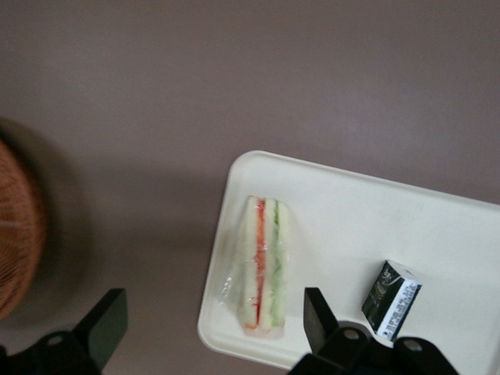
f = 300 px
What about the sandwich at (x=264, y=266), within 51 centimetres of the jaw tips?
yes
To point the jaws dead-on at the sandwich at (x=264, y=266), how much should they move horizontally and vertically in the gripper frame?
right by 2.8 centimetres, down by 6.9 centimetres
